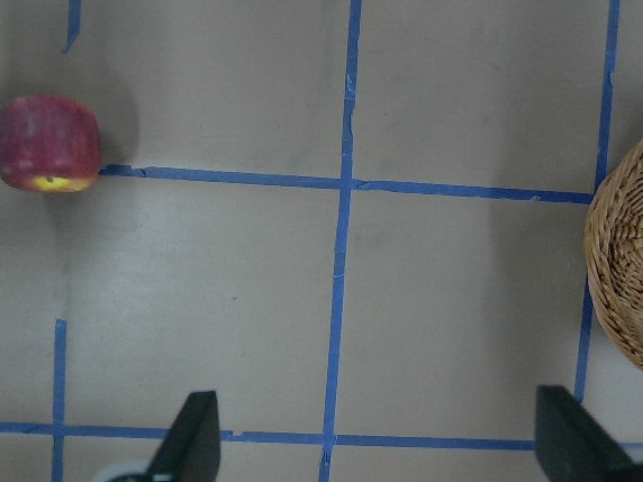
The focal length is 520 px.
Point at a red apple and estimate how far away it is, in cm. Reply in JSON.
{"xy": [46, 134], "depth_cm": 39.8}
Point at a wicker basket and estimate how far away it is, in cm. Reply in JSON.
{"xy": [639, 228], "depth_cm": 47.6}
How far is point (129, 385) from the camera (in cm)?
47.5
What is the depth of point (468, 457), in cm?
49.7
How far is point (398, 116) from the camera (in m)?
0.47
